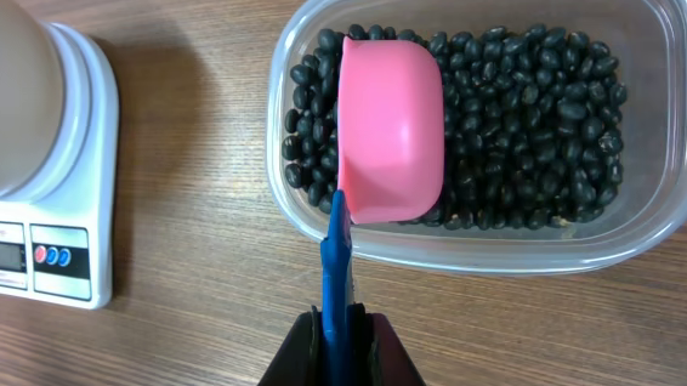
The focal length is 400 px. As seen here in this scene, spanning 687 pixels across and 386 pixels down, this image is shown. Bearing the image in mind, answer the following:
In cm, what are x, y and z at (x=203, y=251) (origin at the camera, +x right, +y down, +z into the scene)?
(-9.8, 4.1, 27.5)

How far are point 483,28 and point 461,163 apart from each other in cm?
6.4

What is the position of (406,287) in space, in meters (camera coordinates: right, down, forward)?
(0.036, 0.053, 0.224)

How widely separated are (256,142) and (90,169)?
0.13 meters

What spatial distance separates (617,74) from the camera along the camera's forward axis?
0.17 m

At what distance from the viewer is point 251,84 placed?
0.27 metres

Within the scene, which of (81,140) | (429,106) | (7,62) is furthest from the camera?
(81,140)

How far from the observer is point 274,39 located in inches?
10.29

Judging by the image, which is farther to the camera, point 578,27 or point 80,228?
point 80,228

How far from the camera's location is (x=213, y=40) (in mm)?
280

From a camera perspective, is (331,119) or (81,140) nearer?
(331,119)

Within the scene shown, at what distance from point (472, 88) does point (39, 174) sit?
29.2cm

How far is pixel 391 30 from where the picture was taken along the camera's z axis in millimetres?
175

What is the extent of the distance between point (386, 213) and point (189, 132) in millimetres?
199

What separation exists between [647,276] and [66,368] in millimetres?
405

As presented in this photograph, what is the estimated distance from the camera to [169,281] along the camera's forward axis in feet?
0.93

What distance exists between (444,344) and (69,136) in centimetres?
28.2

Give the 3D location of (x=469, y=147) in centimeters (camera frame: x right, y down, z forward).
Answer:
(6.1, -2.2, 18.9)

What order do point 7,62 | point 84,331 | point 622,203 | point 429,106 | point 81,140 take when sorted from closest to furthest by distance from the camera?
point 429,106
point 622,203
point 7,62
point 81,140
point 84,331

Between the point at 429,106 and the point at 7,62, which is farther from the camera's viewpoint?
the point at 7,62

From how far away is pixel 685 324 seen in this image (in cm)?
17.8

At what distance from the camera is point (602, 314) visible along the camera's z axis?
0.19 m

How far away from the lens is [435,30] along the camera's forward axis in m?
0.19
